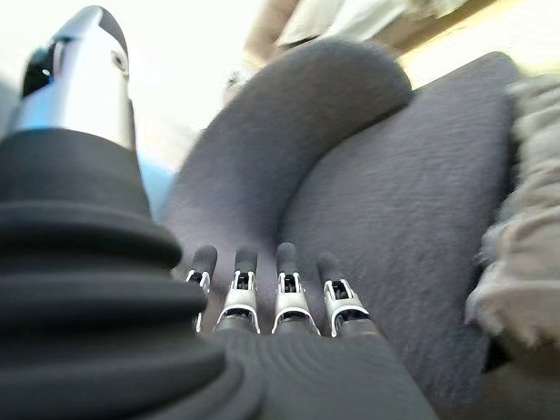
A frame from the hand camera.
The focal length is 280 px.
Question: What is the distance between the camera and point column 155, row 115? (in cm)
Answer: Somewhere near 169.4 cm.

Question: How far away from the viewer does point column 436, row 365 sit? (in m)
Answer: It's roughly 0.406 m from the lens.

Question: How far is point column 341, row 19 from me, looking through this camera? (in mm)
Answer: That's 1646 mm.

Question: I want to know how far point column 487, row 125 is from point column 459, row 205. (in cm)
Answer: Roughly 15.7 cm.

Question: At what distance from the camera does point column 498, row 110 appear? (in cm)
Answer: It's about 51.3 cm away.

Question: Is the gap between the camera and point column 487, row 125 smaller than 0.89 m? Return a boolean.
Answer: true

